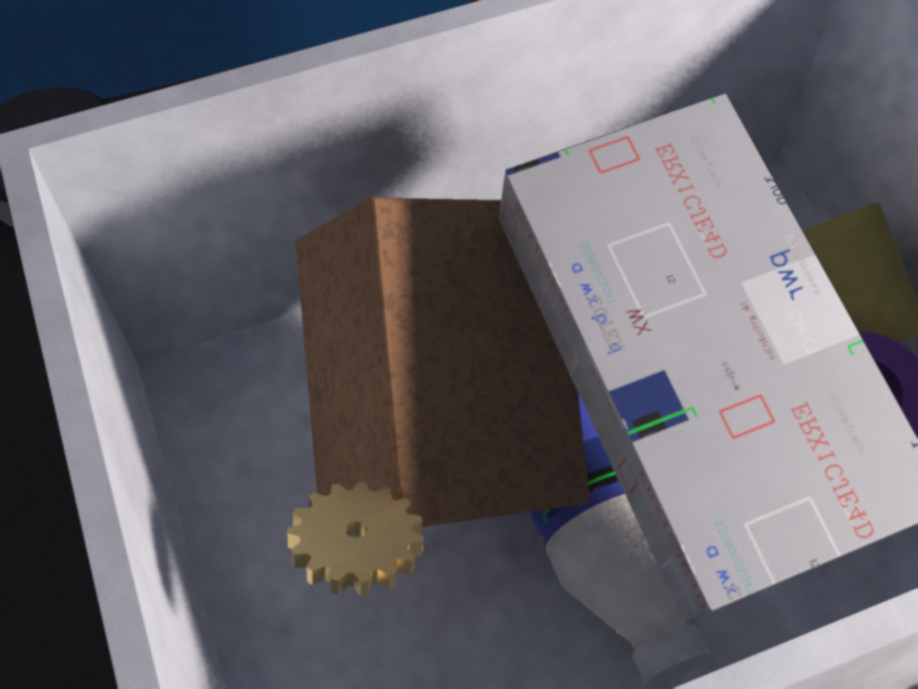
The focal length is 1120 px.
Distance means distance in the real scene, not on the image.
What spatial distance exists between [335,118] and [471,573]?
21.6 centimetres

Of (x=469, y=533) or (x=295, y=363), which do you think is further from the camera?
(x=295, y=363)

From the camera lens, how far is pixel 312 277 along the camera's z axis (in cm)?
47.8

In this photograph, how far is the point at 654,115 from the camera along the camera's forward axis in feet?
1.869

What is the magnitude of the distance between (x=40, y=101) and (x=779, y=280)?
17.15 inches

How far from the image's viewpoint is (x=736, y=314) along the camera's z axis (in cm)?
39.3

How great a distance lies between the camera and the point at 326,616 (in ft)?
1.674

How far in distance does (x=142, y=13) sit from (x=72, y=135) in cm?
136.1

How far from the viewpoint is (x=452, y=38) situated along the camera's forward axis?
473 millimetres

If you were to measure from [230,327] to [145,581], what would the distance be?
23.3 centimetres

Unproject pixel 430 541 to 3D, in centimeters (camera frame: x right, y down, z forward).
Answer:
(-1.3, 9.3, 52.8)

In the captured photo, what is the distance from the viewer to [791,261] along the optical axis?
0.401 meters

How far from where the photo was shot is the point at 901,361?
19.07 inches

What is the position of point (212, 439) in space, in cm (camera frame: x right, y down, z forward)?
(-12.2, 4.7, 55.7)

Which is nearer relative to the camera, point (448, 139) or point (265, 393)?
point (448, 139)

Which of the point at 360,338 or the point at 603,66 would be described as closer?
the point at 360,338

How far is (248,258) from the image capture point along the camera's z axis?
21.38 inches
